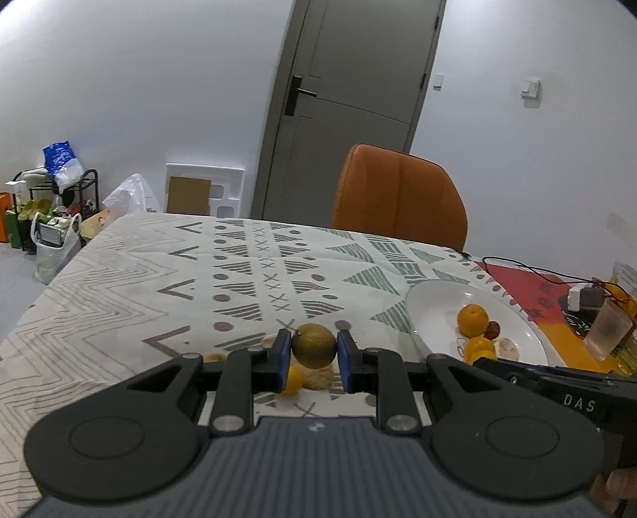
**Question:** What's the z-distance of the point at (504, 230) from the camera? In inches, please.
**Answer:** 40.1 inches.

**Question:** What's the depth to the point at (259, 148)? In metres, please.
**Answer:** 1.547 metres.

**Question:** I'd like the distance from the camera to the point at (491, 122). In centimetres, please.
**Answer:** 104.9 centimetres.

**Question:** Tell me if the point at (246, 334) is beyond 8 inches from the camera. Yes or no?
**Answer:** Yes.

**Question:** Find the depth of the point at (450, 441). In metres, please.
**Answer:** 0.050 metres.

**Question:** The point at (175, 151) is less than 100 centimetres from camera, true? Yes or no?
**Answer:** No.

